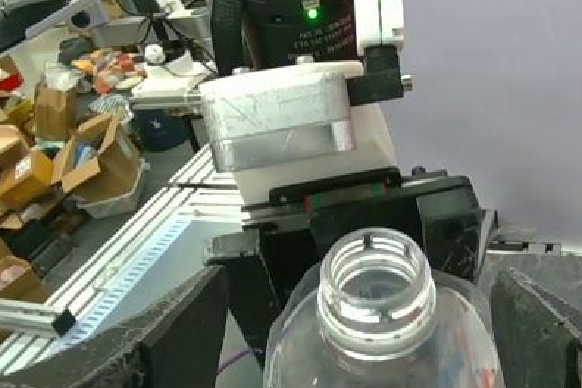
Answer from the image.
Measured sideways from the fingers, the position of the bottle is 0.5cm to the right.
